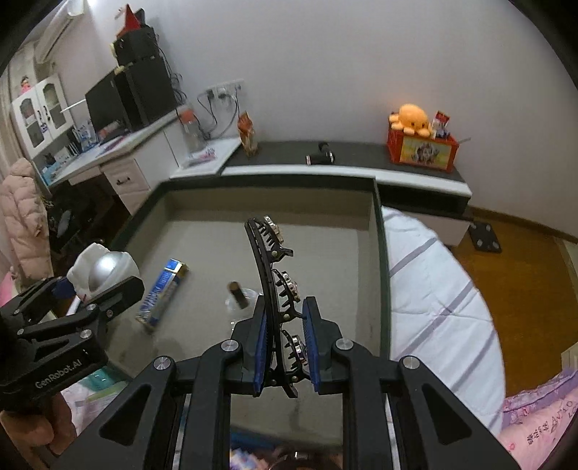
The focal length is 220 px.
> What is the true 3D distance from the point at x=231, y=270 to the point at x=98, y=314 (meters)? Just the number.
0.144
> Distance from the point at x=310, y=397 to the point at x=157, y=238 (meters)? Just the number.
0.267
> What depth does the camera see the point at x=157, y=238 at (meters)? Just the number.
0.273
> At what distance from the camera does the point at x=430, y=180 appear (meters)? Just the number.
0.782
